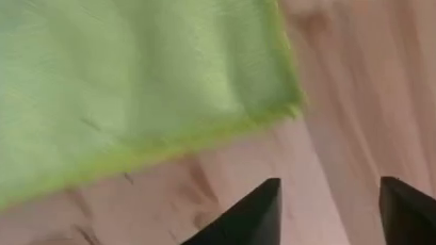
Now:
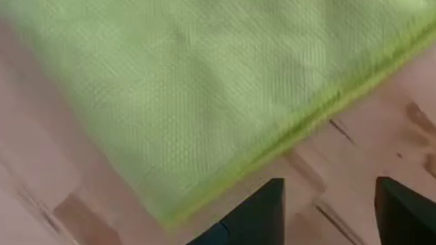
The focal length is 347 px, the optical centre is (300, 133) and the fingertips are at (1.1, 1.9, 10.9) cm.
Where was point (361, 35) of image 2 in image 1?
[164, 112]
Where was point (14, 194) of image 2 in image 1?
out of view
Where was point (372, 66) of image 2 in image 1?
[168, 138]
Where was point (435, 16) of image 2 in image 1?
[238, 119]
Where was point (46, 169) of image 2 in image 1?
out of view
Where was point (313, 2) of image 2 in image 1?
[126, 63]
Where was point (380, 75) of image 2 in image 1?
[174, 147]
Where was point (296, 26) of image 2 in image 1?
[101, 79]
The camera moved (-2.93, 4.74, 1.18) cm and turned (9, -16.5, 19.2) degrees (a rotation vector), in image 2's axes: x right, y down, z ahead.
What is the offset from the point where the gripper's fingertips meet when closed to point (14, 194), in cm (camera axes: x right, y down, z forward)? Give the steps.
In image 1: out of view, so can't triangulate
Depth ~ 13.4 cm
Right of the camera ~ -11.2 cm
Down from the camera ~ 2.4 cm
Offset = (right, down, depth) - fingertips = (-11.2, 2.4, 13.4) - (1.1, 1.9, 10.9) = (-12.3, 0.5, 2.5) cm
Would closing now pinch that exact spot? no
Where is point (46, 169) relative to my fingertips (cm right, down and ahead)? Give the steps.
In image 1: out of view, so can't triangulate
Depth ~ 13.2 cm
Right of the camera = (x - centre x) * depth / focal length = (46 - 300) * 13.2 / 347 = -9.7 cm
Down from the camera = (y - centre y) * depth / focal length = (169 - 133) * 13.2 / 347 = 1.4 cm
Offset = (right, down, depth) - fingertips = (-9.7, 1.4, 13.2) - (1.1, 1.9, 10.9) = (-10.8, -0.5, 2.3) cm
Would closing now pinch that exact spot? no
